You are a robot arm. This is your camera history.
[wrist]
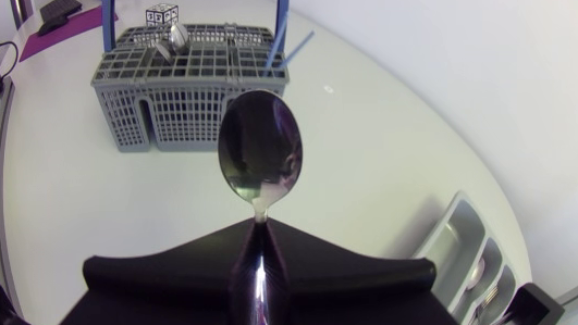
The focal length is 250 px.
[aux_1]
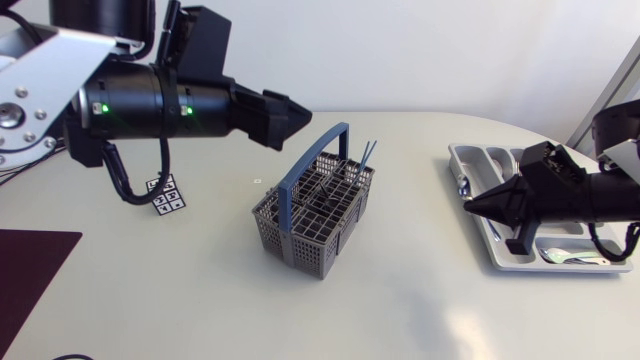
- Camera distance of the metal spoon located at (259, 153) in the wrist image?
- Roughly 0.089m.
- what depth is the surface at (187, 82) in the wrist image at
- Roughly 0.220m.
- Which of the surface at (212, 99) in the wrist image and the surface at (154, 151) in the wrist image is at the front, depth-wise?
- The surface at (212, 99) in the wrist image.
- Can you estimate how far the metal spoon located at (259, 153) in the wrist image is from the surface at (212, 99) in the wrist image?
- Roughly 0.189m.
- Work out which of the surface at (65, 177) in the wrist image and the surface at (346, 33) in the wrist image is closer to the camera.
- The surface at (65, 177) in the wrist image.
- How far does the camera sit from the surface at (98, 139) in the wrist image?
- Roughly 0.281m.
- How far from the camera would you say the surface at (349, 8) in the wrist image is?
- Roughly 0.617m.
